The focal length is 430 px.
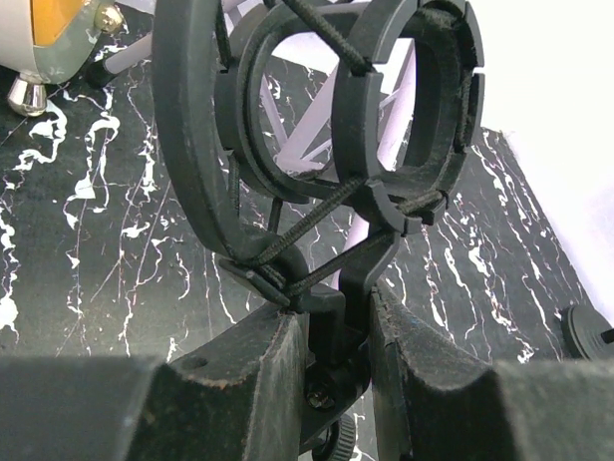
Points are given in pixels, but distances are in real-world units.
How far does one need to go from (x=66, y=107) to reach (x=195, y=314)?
208 mm

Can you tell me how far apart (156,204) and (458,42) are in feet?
0.957

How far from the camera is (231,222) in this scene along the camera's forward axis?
0.089 m

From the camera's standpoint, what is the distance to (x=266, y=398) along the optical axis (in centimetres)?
7.3

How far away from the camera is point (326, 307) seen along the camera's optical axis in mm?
118

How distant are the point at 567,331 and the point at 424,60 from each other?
537 mm

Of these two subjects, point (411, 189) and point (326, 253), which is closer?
point (411, 189)

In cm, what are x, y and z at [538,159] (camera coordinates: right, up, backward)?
(43.7, 13.5, -77.6)

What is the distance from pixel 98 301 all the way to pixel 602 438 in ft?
1.052

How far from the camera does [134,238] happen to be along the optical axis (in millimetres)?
340

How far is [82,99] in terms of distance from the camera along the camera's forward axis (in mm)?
387

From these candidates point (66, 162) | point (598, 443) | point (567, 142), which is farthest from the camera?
point (567, 142)

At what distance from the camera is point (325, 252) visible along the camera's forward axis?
0.424 meters

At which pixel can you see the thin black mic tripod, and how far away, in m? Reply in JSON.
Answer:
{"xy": [360, 274], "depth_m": 0.125}

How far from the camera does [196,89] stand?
0.249 feet

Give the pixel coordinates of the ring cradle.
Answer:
[183,139]

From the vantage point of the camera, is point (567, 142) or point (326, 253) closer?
point (326, 253)

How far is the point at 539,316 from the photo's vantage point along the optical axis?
53.8 centimetres

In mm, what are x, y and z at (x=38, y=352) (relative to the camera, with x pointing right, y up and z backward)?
(-162, -74, -272)
